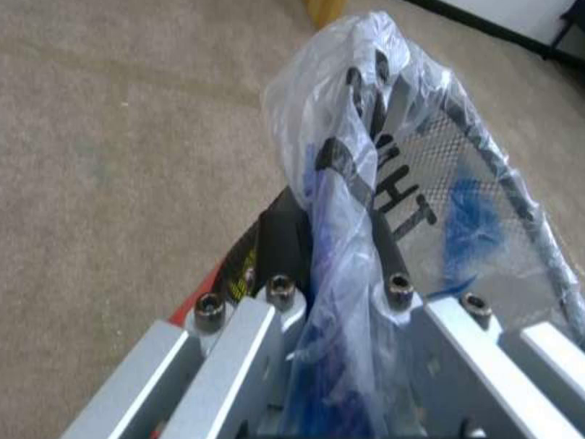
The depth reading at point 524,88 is 161 centimeters.
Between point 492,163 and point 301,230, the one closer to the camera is point 301,230.
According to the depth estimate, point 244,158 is 69 centimeters from the camera.
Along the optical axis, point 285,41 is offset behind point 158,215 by 44 centimeters.
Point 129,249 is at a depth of 51 centimeters.
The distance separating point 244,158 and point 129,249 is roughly 26 centimeters.
